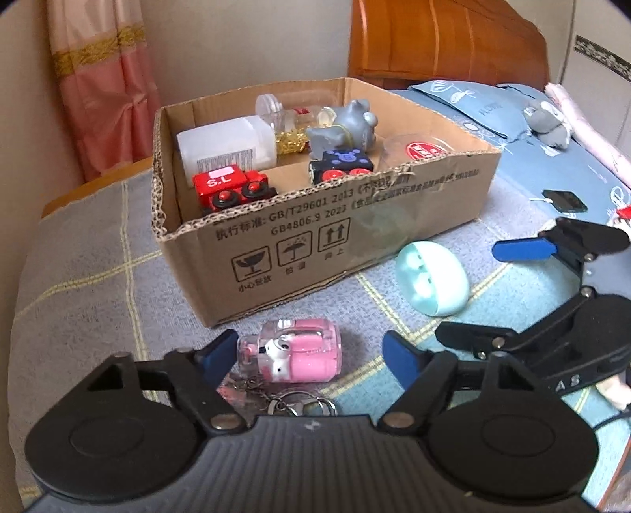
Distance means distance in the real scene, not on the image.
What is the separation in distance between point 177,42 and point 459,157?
93.3cm

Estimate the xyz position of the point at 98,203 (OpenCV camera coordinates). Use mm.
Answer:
(-231, -67, 252)

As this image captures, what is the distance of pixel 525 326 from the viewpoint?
0.17 meters

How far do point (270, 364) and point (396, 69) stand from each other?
43.23 inches

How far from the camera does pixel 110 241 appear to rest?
215mm

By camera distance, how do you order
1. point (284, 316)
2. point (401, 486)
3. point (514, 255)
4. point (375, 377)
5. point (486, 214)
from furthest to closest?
1. point (486, 214)
2. point (514, 255)
3. point (284, 316)
4. point (375, 377)
5. point (401, 486)

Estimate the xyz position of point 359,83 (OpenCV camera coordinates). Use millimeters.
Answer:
(60, -233, 320)

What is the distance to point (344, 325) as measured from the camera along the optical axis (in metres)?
0.18

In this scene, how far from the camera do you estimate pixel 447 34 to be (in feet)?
2.71

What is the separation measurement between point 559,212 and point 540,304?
0.48 metres

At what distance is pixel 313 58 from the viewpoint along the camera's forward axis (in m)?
0.89

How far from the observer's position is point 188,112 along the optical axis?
276 millimetres

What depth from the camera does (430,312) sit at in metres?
0.17

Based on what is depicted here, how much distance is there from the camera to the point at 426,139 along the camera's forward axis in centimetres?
23.2

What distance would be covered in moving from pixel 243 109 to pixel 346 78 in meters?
0.15

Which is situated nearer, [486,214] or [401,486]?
[401,486]

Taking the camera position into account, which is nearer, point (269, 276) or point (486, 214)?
point (269, 276)
